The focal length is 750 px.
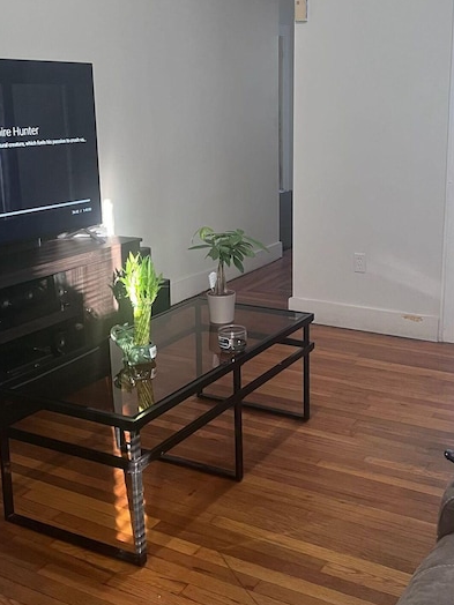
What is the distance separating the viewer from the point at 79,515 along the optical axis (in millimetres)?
2491

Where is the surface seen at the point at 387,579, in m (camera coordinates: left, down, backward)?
(-0.44, 0.76, -2.10)

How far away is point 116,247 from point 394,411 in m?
1.52

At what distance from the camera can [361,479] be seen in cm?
263

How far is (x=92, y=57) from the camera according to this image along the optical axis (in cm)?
389

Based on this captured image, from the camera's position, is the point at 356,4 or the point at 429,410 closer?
the point at 429,410

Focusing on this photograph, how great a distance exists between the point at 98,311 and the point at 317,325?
4.65ft

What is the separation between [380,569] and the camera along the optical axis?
84.4 inches

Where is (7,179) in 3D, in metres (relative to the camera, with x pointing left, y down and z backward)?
(0.96, -0.54, -3.25)

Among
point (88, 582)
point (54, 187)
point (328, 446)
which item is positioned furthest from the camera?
point (54, 187)

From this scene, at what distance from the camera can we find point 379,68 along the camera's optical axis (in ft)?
12.8

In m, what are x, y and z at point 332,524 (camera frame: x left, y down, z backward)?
(-0.33, 0.69, -2.38)

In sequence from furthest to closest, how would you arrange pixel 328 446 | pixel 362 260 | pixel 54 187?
1. pixel 362 260
2. pixel 54 187
3. pixel 328 446

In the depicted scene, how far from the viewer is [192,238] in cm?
492

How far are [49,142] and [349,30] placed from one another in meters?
1.73

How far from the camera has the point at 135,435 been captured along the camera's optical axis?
6.96ft

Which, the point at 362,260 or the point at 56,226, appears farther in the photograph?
the point at 362,260

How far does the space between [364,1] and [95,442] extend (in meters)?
2.64

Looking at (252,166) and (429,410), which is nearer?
(429,410)

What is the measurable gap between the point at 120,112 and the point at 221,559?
2.70 meters

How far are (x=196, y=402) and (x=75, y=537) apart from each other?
40.4 inches

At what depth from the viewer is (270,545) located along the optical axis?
2.28m

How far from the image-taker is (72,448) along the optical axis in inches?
86.3
